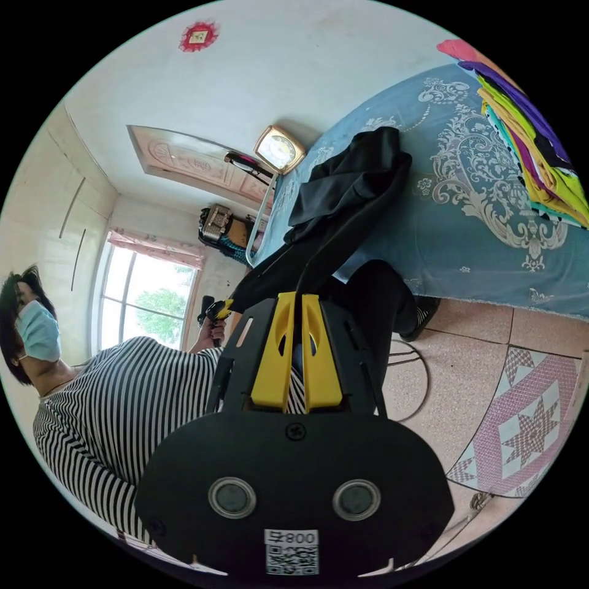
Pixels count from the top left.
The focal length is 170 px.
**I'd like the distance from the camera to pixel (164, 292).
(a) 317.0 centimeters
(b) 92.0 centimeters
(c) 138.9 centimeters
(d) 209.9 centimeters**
(a) 317.0 centimeters

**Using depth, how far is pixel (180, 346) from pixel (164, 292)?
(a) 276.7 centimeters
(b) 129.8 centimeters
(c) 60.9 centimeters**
(b) 129.8 centimeters

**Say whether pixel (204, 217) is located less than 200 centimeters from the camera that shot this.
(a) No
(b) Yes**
(a) No

